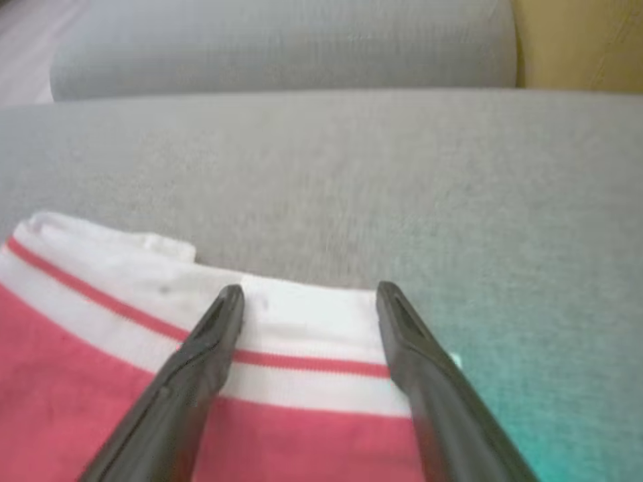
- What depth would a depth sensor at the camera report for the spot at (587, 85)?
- 29.5 centimeters.
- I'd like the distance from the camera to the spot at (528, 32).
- Its depth is about 33.7 centimeters.
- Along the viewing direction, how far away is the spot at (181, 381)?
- I'd estimate 7.0 centimeters.
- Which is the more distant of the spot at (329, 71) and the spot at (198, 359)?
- The spot at (329, 71), I'd say.
